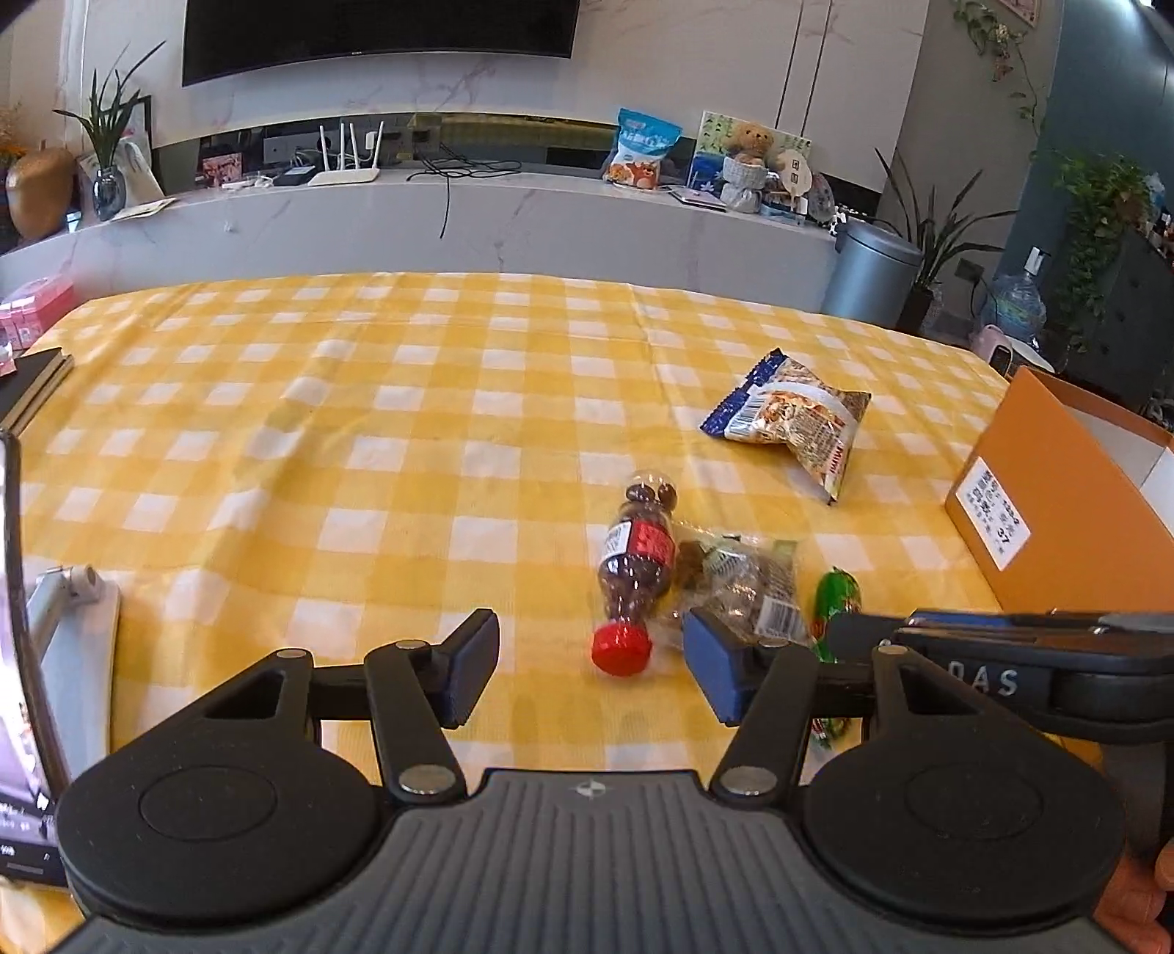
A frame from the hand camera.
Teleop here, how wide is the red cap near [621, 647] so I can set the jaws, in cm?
2.1 centimeters

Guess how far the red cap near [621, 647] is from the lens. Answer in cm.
18.8 centimeters

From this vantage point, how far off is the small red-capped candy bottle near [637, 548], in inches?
8.4 inches

